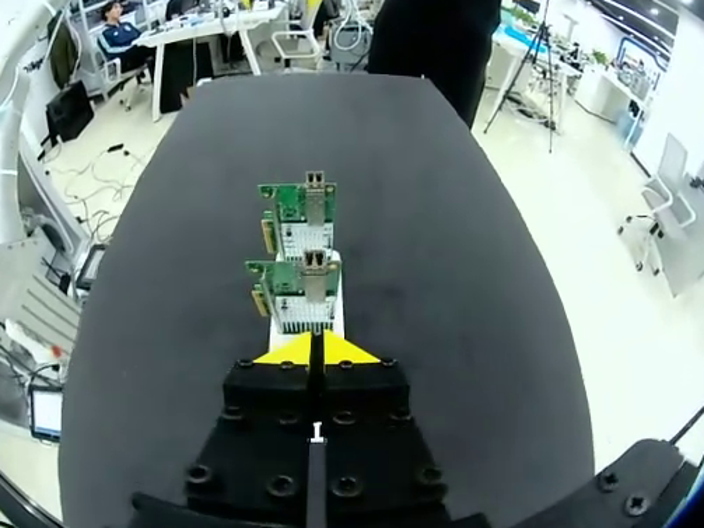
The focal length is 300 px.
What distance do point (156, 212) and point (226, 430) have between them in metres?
0.45

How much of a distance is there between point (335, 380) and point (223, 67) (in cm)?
319.5

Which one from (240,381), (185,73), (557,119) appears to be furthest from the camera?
(557,119)

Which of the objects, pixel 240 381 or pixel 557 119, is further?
pixel 557 119

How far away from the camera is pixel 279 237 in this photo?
0.914 feet

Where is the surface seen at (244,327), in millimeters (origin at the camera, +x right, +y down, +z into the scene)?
(-120, 74, 315)

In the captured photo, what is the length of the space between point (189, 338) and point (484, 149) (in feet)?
7.22

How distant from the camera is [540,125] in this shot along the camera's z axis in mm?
2290

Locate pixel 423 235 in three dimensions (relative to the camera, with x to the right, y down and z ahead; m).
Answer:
(0.098, -0.037, 0.398)

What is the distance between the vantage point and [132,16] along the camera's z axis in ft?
6.51

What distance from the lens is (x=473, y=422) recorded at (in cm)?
26.7

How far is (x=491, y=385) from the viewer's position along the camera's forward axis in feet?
0.95

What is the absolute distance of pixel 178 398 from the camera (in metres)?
0.26

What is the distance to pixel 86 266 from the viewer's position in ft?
2.39

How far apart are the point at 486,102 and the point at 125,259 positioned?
3031 mm

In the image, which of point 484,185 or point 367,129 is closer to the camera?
point 484,185

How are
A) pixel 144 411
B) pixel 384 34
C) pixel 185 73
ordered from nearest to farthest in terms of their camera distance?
1. pixel 144 411
2. pixel 384 34
3. pixel 185 73

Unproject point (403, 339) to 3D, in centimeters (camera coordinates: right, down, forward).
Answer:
(5.8, 8.4, 31.8)

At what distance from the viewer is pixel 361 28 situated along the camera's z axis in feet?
6.20

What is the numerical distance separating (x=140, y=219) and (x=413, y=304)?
0.43m

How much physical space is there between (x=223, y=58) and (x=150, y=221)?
2.85m

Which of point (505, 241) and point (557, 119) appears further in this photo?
point (557, 119)

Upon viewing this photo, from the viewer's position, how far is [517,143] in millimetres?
2021
